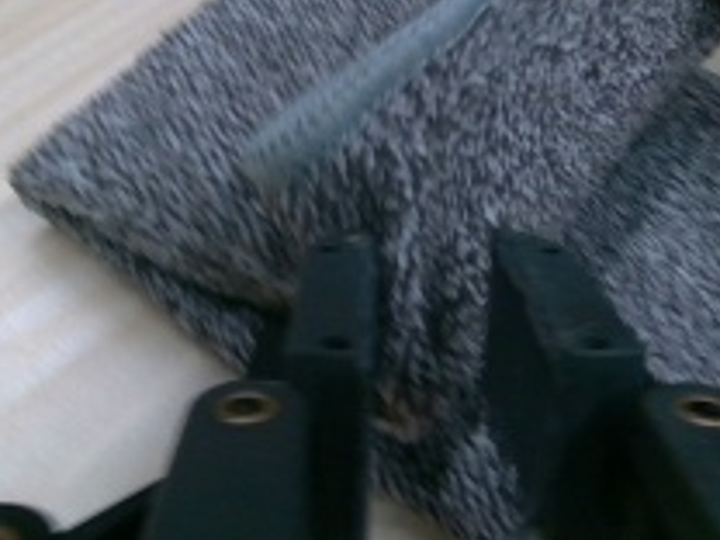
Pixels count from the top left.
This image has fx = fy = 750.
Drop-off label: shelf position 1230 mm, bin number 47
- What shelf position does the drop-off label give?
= The label gives a shelf position of 1230 mm.
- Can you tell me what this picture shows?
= A blurry close-up shows two black gripper fingers at a folded, speckled grey fabric with a pale blue-grey strip, lying on a light wood-look surface.
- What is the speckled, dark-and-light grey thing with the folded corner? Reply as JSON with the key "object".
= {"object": "folded piece of fabric"}
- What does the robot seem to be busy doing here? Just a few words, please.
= Grasping or folding cloth
- Along the viewing direction, how far away is the towel at (465,64)? Answer in mm.
= 121
